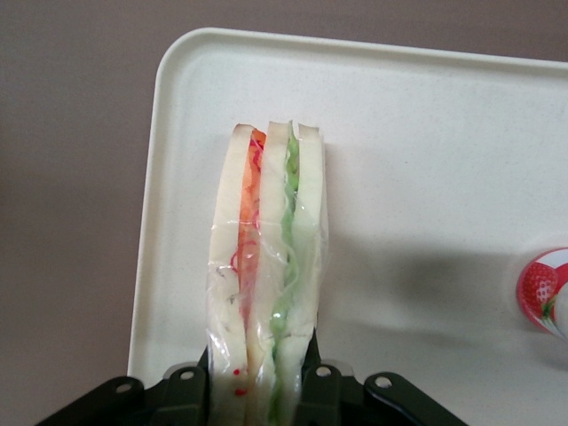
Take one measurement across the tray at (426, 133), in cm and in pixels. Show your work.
Actual span: about 19.4 cm
Edges: (350, 366), (382, 45)
Span in pixels = sqrt((382 - 350)^2 + (366 - 45)^2) = 323 px
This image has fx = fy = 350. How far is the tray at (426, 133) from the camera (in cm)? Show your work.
Depth = focal length * actual span / span in pixels = 350 * 19.4 / 323 = 21.0 cm
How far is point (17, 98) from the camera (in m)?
0.244
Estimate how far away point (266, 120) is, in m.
0.211
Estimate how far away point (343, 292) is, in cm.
21.5
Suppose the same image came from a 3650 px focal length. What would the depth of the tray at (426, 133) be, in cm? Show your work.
Depth = focal length * actual span / span in pixels = 3650 * 19.4 / 323 = 219.2 cm
